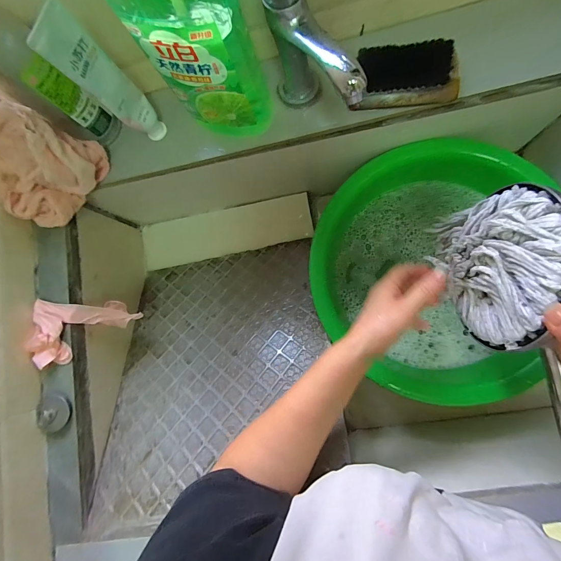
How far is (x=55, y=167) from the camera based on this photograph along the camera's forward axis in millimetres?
390

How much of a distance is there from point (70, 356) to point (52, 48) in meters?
0.344

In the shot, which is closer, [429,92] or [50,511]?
[429,92]

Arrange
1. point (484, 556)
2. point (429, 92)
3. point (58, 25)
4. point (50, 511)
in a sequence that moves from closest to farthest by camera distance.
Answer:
1. point (484, 556)
2. point (58, 25)
3. point (429, 92)
4. point (50, 511)

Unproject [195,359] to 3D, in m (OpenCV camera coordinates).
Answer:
(-0.130, 0.124, 0.489)

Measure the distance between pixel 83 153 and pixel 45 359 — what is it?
0.268m

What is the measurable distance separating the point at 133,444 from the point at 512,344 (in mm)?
478

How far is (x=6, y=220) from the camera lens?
1.372 ft

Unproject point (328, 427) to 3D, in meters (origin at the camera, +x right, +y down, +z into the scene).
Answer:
(0.052, 0.154, 0.319)

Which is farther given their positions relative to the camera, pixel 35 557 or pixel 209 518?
pixel 35 557

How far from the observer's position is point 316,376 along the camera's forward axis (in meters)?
0.313

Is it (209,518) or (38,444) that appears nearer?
(209,518)

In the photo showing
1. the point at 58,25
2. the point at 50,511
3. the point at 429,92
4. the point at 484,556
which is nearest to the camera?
the point at 484,556

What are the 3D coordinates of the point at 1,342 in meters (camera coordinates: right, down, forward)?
(-0.328, 0.073, 0.386)

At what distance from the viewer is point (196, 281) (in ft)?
1.905

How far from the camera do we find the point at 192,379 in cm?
47.3

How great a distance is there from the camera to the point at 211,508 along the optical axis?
24.6 cm

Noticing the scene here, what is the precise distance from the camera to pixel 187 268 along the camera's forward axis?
1.965 ft

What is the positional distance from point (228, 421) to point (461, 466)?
0.303 m

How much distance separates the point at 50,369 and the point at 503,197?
564 mm

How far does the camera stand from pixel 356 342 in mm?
308

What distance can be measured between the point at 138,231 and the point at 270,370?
0.381 m

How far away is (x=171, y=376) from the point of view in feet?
1.585
